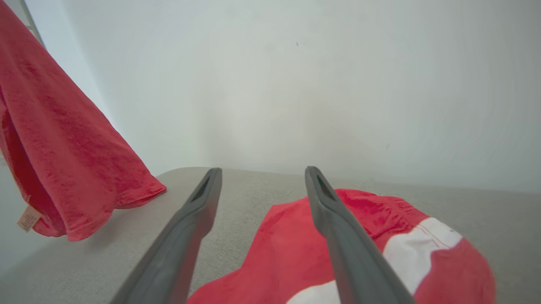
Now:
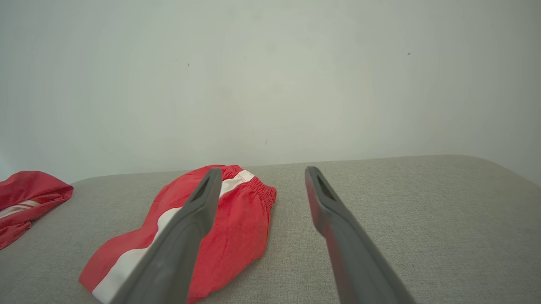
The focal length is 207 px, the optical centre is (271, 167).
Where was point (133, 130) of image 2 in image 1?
[230, 120]
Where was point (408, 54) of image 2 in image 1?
out of view
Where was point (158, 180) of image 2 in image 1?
[256, 184]
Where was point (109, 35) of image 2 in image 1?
[213, 14]
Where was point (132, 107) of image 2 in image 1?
[231, 94]
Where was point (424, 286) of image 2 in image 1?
out of view
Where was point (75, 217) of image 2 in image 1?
[168, 220]
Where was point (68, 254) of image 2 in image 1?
hidden
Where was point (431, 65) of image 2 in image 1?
out of view
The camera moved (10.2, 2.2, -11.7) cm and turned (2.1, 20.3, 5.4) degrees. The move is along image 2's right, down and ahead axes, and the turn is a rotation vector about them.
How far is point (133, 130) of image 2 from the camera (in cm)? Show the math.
Same point in image 1: (230, 120)
Lens distortion: small
Without the rotation = (230, 120) rotated by (-2.1, -20.3, -5.4) degrees = (140, 130)
Parallax in x = 140 - 133 = 7 px, too small to triangulate
Depth ≈ 67.4 cm
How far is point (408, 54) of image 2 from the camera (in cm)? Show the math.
Same point in image 1: out of view, so can't triangulate
Depth ≈ 49.8 cm
